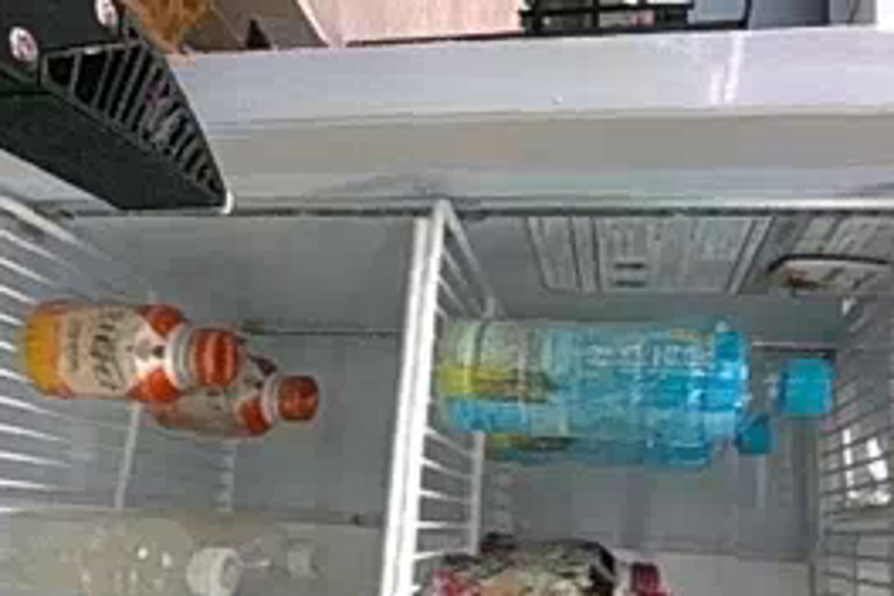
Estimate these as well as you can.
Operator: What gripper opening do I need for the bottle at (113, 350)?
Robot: 2 inches
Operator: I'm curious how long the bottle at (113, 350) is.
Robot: 5 inches
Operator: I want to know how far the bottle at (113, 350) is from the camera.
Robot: 18 inches
